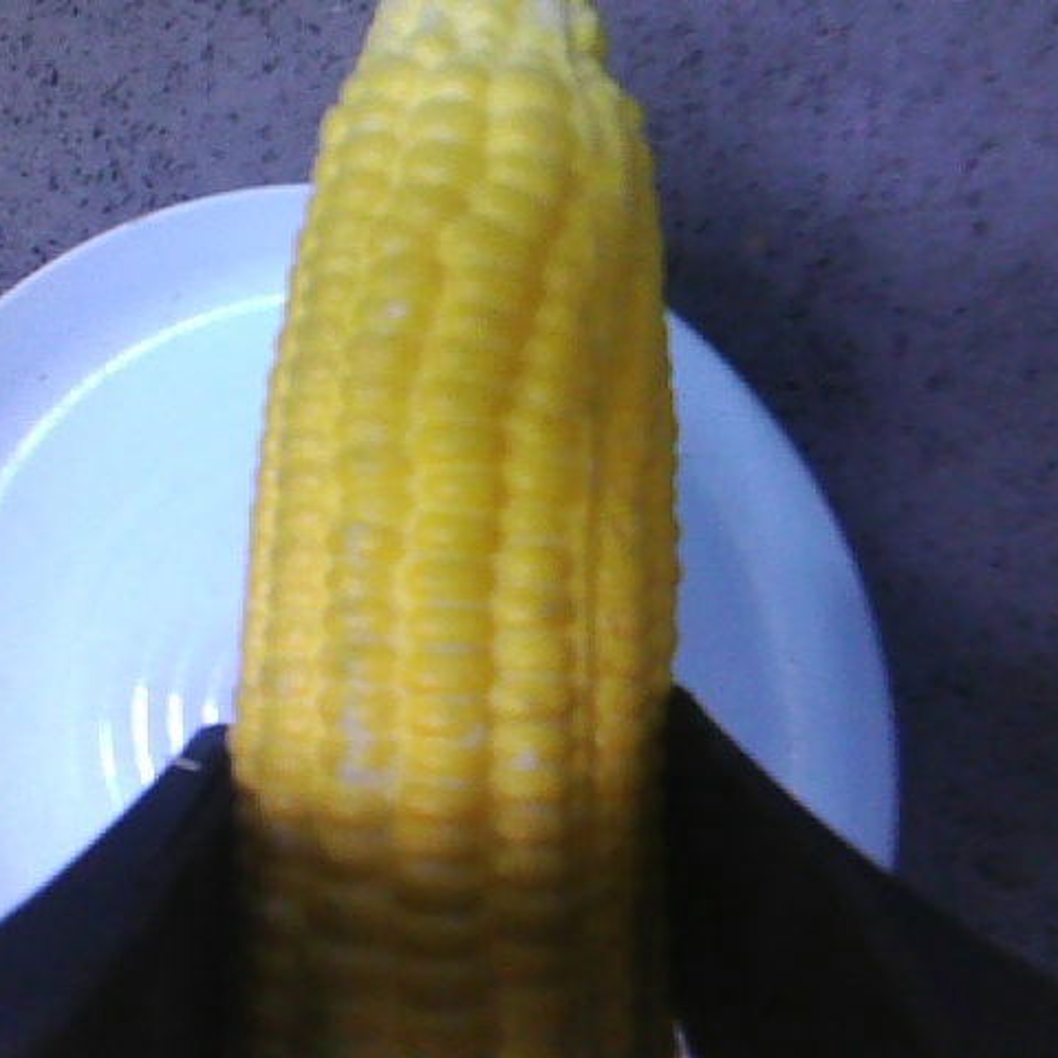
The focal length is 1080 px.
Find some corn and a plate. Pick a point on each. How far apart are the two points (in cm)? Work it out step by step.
Corn: at (463, 616), depth ≈ 9.2 cm
Plate: at (23, 629), depth ≈ 20.7 cm
Difference in the image plane ≈ 8.2 cm
Depth difference = 20.7 − 9.2 = 11.5 cm
Total distance = √(difference in the image plane² + depth difference²) = √(8.2² + 11.5²) = 14.1 cm
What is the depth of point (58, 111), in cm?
22.0
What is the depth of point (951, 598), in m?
0.18
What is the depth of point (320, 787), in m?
0.09
